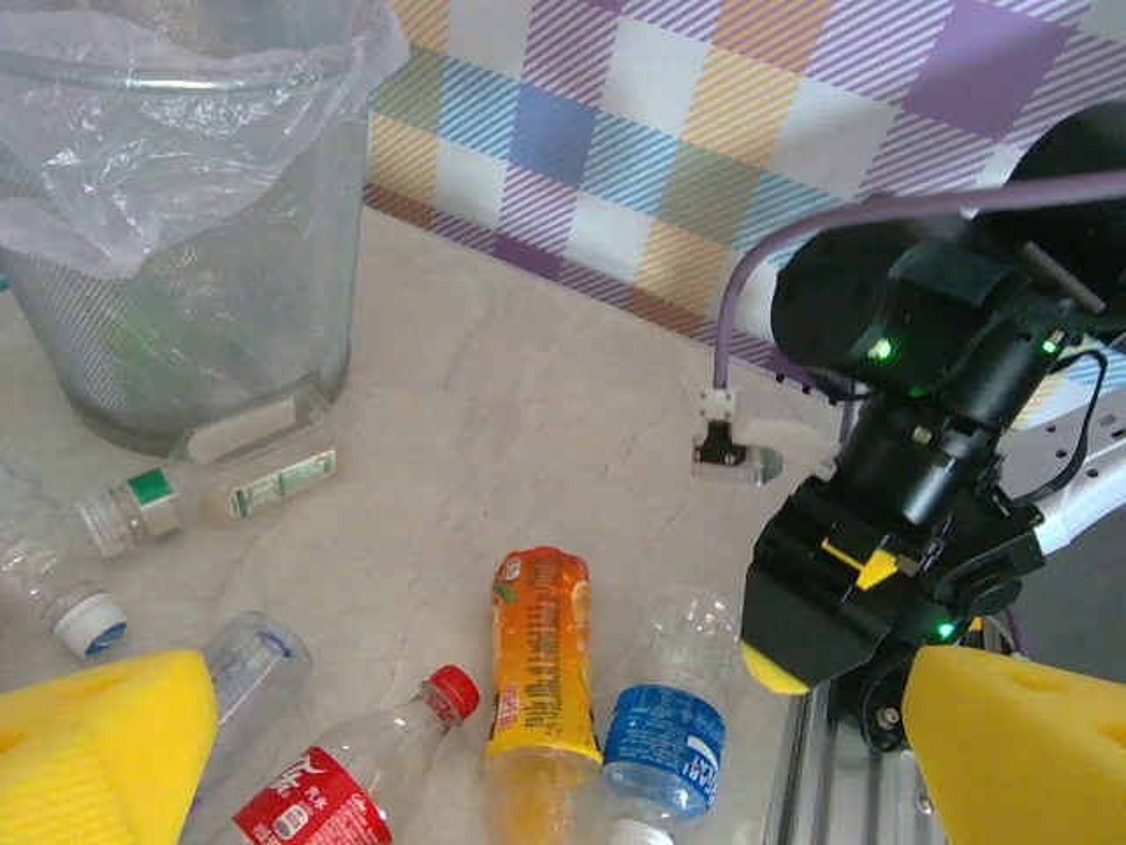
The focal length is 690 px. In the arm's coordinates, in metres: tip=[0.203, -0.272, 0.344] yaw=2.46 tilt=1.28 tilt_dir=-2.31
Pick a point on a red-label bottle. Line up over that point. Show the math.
Red-label bottle: at (336, 794)
Spot straight below the gripper: below the image
Error right in the image ≈ -0.052 m
Error up in the image ≈ 0.069 m
Image right, in the arm's axes = (cos(yaw), sin(yaw)) = (cos(2.46), sin(2.46)) = (-0.777, 0.630)
Image up, in the arm's axes = (-sin(yaw), cos(yaw)) = (-0.630, -0.777)
Move = error right * image right + error up * image up = -0.052 * (-0.777, 0.630) + 0.069 * (-0.630, -0.777) = (-0.003, -0.086) m
New position = tip + move = (0.203, -0.272) + (-0.003, -0.086) = (0.200, -0.358) m
Length of the move = sqrt((-0.003)^2 + (-0.086)^2) = 0.086 m
Lined up to begin with (within 0.02 m)? 0.086 >= 0.02, so no
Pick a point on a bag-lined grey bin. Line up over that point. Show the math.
Bag-lined grey bin: at (178, 231)
Spot straight below the gripper: below the image
Error right in the image ≈ -0.171 m
Error up in the image ≈ 0.276 m
Image right, in the arm's axes = (cos(yaw), sin(yaw)) = (cos(2.46), sin(2.46)) = (-0.777, 0.630)
Image up, in the arm's axes = (-sin(yaw), cos(yaw)) = (-0.630, -0.777)
Move = error right * image right + error up * image up = -0.171 * (-0.777, 0.630) + 0.276 * (-0.630, -0.777) = (-0.041, -0.322) m
New position = tip + move = (0.203, -0.272) + (-0.041, -0.322) = (0.162, -0.594) m
Length of the move = sqrt((-0.041)^2 + (-0.322)^2) = 0.325 m
Lined up to begin with (within 0.02 m)? 0.325 >= 0.02, so no
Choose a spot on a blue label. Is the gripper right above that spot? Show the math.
Blue label: at (669, 742)
Spot straight below the gripper: below the image
Error right in the image ≈ 0.110 m
Error up in the image ≈ 0.104 m
Image right, in the arm's axes = (cos(yaw), sin(yaw)) = (cos(2.46), sin(2.46)) = (-0.777, 0.630)
Image up, in the arm's axes = (-sin(yaw), cos(yaw)) = (-0.630, -0.777)
Move = error right * image right + error up * image up = 0.110 * (-0.777, 0.630) + 0.104 * (-0.630, -0.777) = (-0.151, -0.012) m
New position = tip + move = (0.203, -0.272) + (-0.151, -0.012) = (0.052, -0.284) m
Length of the move = sqrt((-0.151)^2 + (-0.012)^2) = 0.151 m
Lined up (within 0.02 m)? 0.151 >= 0.02, so no
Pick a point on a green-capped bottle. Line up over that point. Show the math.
Green-capped bottle: at (231, 481)
Spot straight below the gripper: below the image
Error right in the image ≈ -0.160 m
Error up in the image ≈ 0.258 m
Image right, in the arm's axes = (cos(yaw), sin(yaw)) = (cos(2.46), sin(2.46)) = (-0.777, 0.630)
Image up, in the arm's axes = (-sin(yaw), cos(yaw)) = (-0.630, -0.777)
Move = error right * image right + error up * image up = -0.160 * (-0.777, 0.630) + 0.258 * (-0.630, -0.777) = (-0.038, -0.301) m
New position = tip + move = (0.203, -0.272) + (-0.038, -0.301) = (0.165, -0.573) m
Length of the move = sqrt((-0.038)^2 + (-0.301)^2) = 0.303 m
Lined up to begin with (within 0.02 m)? 0.303 >= 0.02, so no
